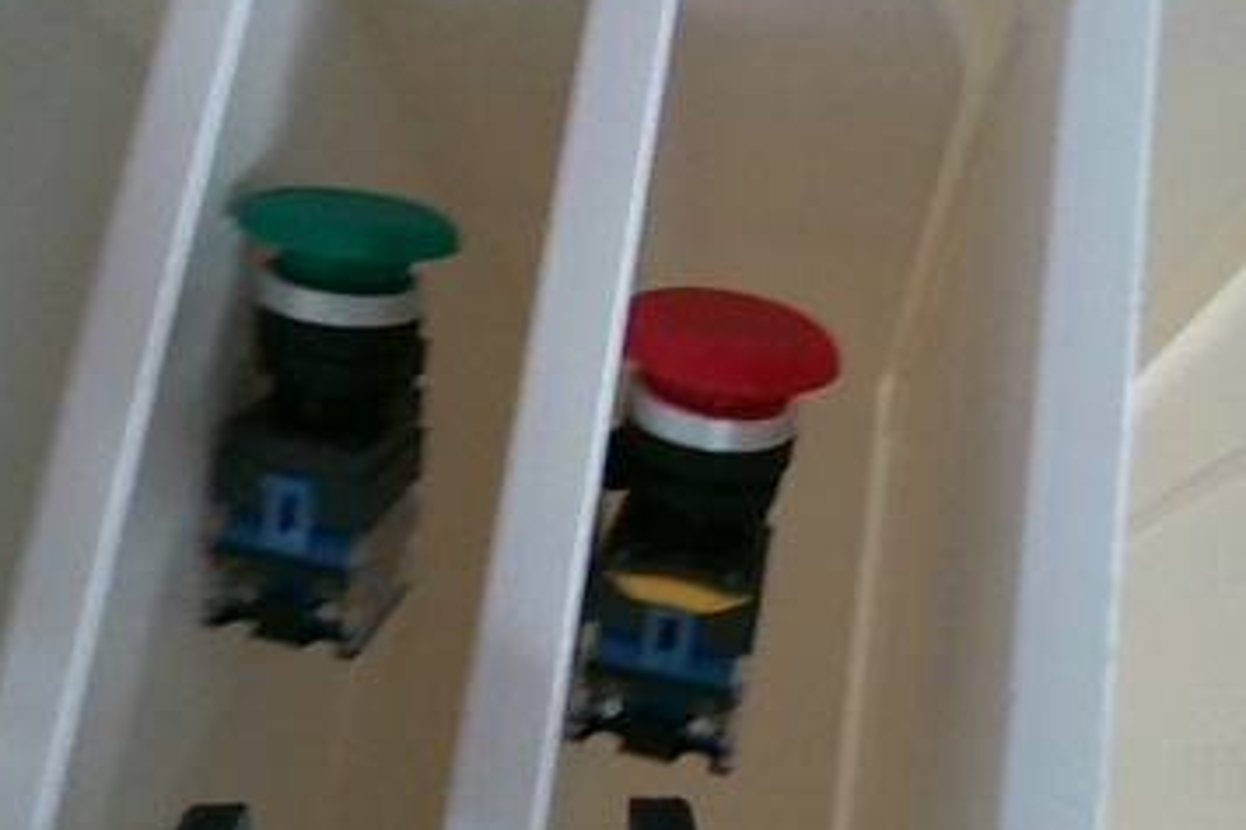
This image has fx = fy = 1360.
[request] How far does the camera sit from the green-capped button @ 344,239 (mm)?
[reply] About 225 mm from the camera.
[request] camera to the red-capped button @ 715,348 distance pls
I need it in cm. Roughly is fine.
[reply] Somewhere near 22 cm.
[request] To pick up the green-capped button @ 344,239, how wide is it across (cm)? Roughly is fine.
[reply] Approximately 2 cm.
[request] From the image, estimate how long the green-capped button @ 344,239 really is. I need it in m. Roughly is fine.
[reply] About 0.03 m, I think.
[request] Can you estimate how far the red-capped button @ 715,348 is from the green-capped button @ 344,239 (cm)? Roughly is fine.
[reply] Straight line: 6 cm.
